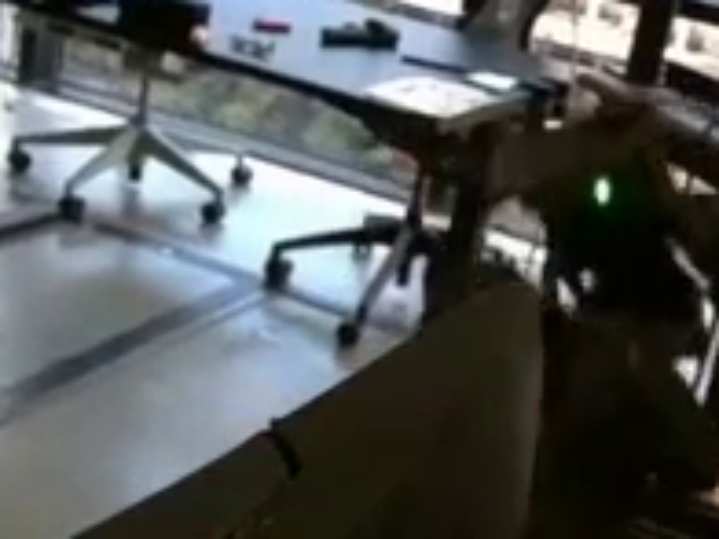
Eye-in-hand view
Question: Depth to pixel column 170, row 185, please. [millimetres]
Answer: 3713 millimetres.

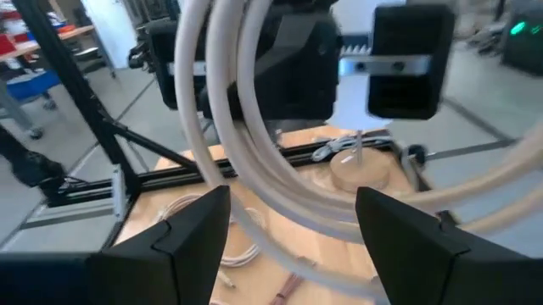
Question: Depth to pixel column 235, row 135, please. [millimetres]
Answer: 113 millimetres.

